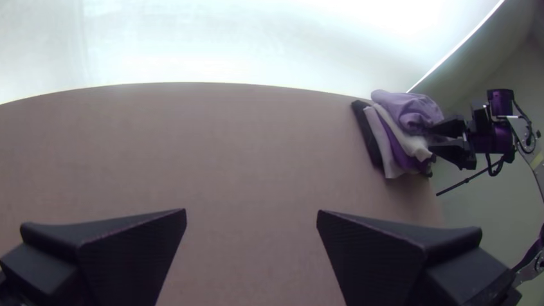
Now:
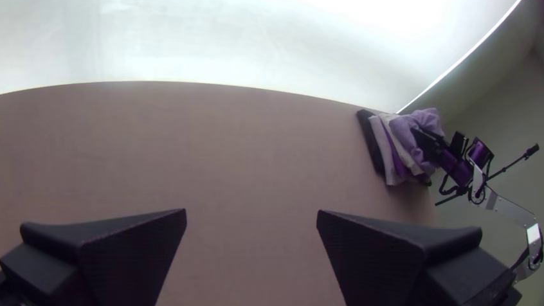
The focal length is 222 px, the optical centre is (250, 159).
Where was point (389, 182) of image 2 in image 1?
[388, 175]
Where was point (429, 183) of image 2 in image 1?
[430, 174]
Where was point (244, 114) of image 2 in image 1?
[236, 112]
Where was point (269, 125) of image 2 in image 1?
[262, 122]
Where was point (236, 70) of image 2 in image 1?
[229, 66]
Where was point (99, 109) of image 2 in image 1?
[91, 114]
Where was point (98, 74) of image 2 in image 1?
[90, 77]
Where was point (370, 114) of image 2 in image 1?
[365, 105]
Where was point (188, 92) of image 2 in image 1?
[178, 92]
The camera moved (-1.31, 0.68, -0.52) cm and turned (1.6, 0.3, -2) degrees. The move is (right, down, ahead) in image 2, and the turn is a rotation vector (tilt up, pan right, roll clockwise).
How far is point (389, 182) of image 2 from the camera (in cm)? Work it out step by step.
In image 1: (388, 175)
Lens distortion: too large to triangulate
Depth ≈ 45.5 cm
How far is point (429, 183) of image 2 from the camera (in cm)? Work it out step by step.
In image 1: (430, 174)
Lens distortion: too large to triangulate
Depth ≈ 57.3 cm
